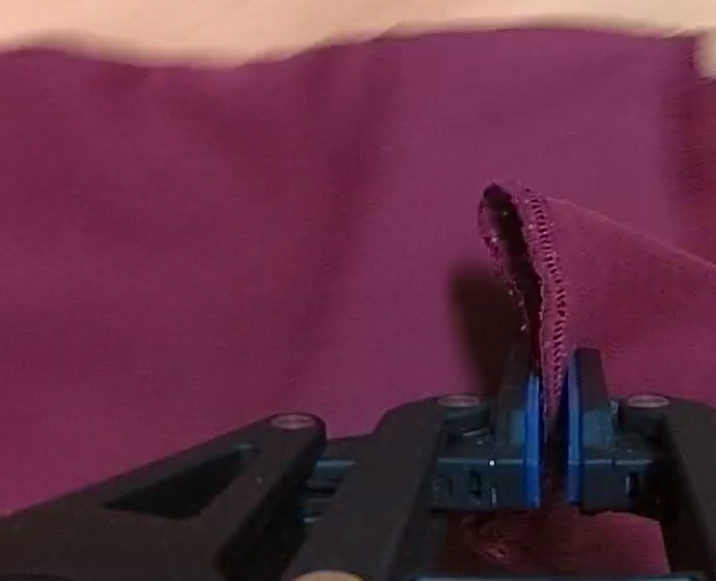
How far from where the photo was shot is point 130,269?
18.8cm

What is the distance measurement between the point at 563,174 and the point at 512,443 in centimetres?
12.8

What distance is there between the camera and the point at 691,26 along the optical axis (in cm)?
24.5

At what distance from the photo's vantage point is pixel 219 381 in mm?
183

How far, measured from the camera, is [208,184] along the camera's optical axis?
199 mm

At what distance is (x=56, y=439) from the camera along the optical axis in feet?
0.564

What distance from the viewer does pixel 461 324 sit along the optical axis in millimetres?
195

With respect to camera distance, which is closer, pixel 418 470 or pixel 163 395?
pixel 418 470

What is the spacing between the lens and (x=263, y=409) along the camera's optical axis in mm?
182

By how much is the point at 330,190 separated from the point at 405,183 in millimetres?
21

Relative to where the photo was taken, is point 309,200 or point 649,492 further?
point 309,200

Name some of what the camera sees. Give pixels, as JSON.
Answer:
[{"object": "stitched cuff", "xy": [542, 284]}]

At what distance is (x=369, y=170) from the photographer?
20.8 cm

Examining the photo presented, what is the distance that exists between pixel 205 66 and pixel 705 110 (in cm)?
16.1

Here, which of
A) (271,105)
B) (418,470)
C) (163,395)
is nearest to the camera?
(418,470)

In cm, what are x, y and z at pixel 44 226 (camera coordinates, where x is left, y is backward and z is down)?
(8.2, -18.7, -1.4)

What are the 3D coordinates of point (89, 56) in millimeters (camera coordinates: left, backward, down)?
(80, -206, -63)

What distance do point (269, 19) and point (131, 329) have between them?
100 millimetres
